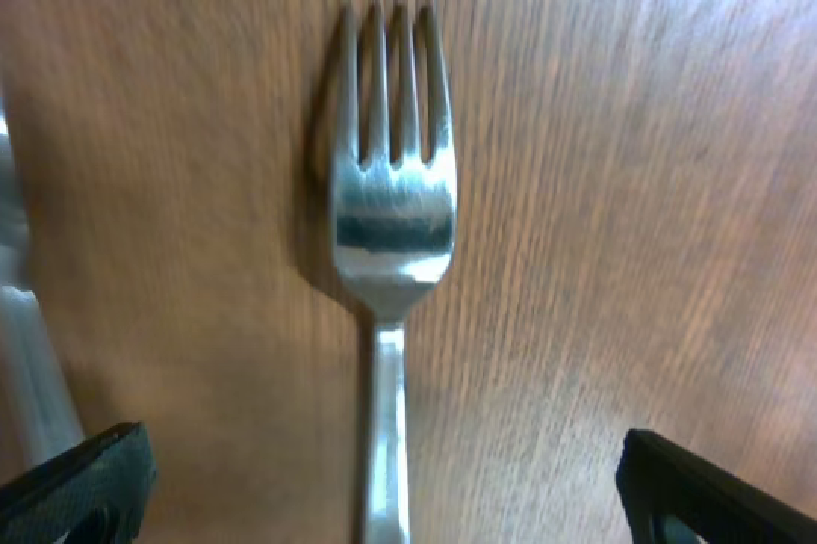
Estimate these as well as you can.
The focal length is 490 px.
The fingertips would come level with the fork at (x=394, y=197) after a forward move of 35 millimetres.
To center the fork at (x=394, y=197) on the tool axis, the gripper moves 3 millimetres to the right and 40 millimetres up.
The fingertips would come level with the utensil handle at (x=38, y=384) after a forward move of 36 millimetres.
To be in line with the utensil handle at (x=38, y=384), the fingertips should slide 94 millimetres to the left.
